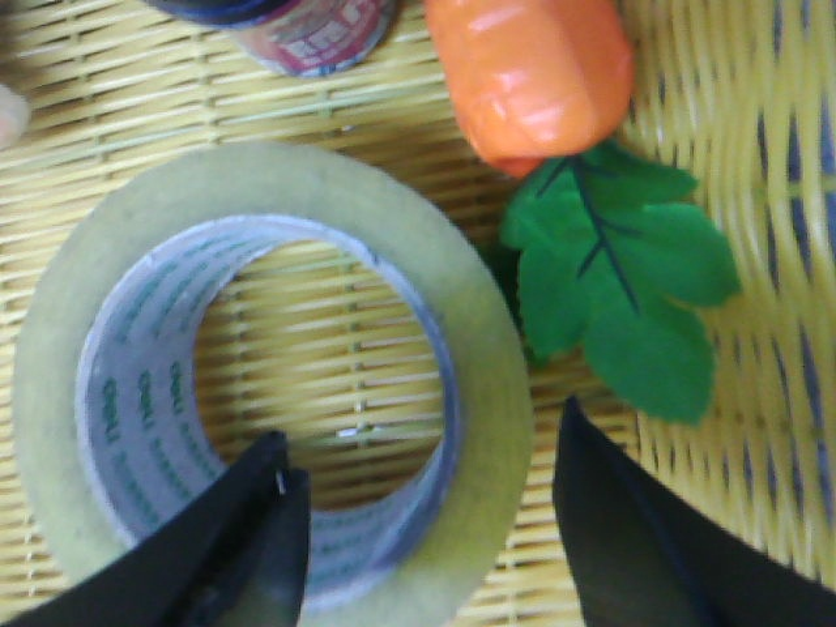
Measured from the fingertips, the yellow basket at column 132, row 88 is 5.5 in away.
Ignoring sideways offset, the dark-lidded jar is ahead of the fingertips along the approach axis by 2.1 in.
Relative to where the jaws point in the wrist view, the yellow tape roll is 0.9 in up.
The left/right gap between the gripper fingers and the dark-lidded jar measures 1.1 in to the left.
To aim the arm at the carrot, jog it 0.9 in to the right and 2.7 in up.
